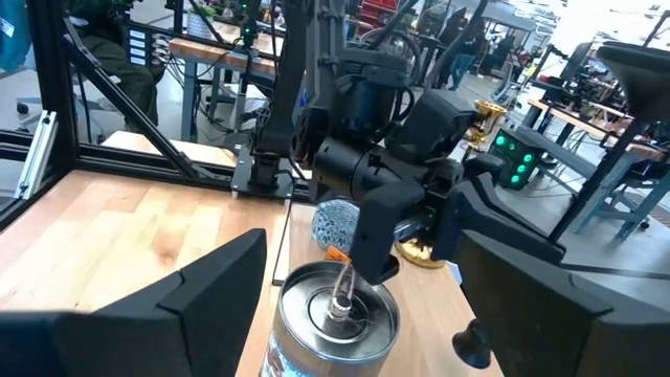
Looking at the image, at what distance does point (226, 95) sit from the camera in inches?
121.47

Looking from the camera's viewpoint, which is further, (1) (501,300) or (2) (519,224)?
(2) (519,224)

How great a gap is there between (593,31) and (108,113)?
197.05 inches

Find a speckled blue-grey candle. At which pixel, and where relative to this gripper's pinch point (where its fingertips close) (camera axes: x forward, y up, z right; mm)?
(337,221), offset (263, -20, -6)

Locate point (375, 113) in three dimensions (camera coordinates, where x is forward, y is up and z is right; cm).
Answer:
(29.6, 6.3, 3.6)

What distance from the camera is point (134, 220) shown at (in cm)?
55.4

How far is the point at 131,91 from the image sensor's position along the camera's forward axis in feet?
5.806

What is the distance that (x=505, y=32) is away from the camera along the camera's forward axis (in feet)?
16.018

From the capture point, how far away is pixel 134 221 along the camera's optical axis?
21.73 inches

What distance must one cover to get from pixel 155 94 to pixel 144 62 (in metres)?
0.205

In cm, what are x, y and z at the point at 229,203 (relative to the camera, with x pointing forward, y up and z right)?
(65.9, -3.5, -20.1)

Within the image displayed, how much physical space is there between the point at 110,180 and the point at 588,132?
3.447 m

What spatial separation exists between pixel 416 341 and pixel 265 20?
208.4 cm

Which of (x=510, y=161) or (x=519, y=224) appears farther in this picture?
(x=510, y=161)

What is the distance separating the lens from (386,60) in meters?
0.281

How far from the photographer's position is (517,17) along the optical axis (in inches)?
185.97

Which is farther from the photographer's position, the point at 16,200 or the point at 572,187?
the point at 572,187

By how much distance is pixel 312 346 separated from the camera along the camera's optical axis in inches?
6.82
